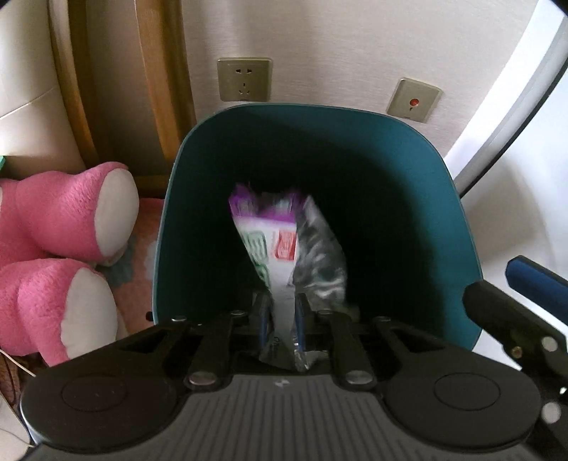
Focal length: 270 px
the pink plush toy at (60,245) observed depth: 250 mm
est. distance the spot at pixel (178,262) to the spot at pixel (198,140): 95 mm
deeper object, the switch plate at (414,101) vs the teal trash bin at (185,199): The switch plate
